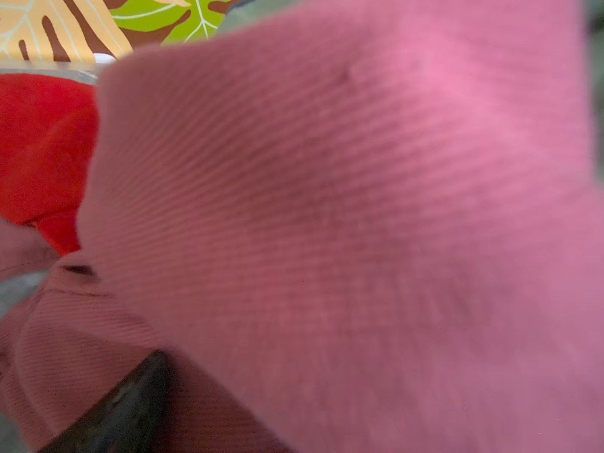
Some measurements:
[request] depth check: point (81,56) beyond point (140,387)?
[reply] Yes
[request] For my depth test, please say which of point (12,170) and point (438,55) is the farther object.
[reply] Between point (12,170) and point (438,55), the one lying at greater depth is point (12,170).
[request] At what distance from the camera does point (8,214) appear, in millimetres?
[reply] Along the camera's viewing axis, point (8,214) is 141 mm out.
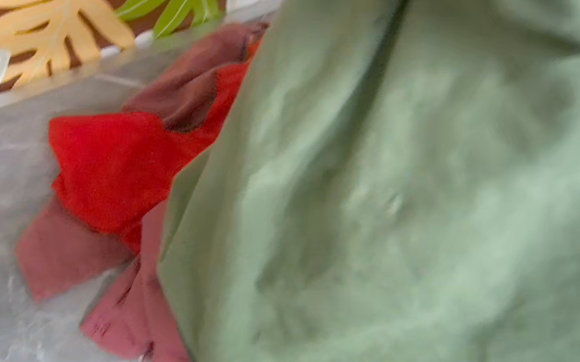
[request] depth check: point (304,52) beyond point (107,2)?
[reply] No
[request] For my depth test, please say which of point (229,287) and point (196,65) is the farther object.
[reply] Between point (229,287) and point (196,65), the one lying at greater depth is point (196,65).
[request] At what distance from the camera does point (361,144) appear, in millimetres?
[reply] Along the camera's viewing axis, point (361,144) is 165 mm out.
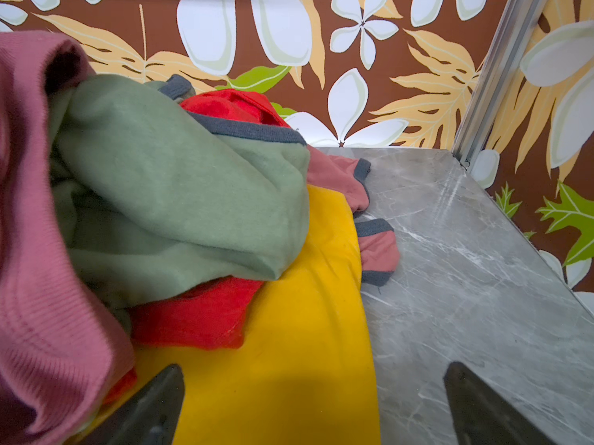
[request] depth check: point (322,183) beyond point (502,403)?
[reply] Yes
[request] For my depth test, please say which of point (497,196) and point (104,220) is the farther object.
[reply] Between point (497,196) and point (104,220), the one lying at greater depth is point (497,196).
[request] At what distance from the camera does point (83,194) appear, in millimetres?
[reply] Along the camera's viewing axis, point (83,194) is 153 mm out.
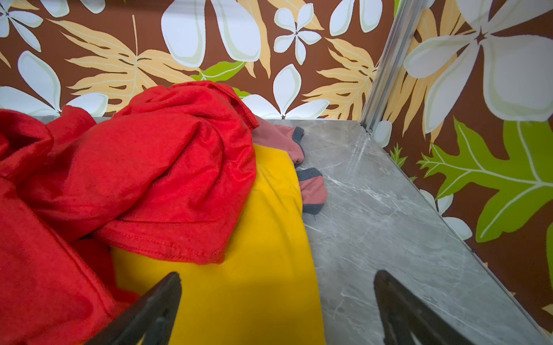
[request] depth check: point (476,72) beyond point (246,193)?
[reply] Yes
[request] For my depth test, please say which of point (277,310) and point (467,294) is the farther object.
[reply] Between point (277,310) and point (467,294), the one lying at greater depth is point (467,294).
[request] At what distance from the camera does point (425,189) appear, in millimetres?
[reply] Along the camera's viewing axis, point (425,189) is 365 mm out.
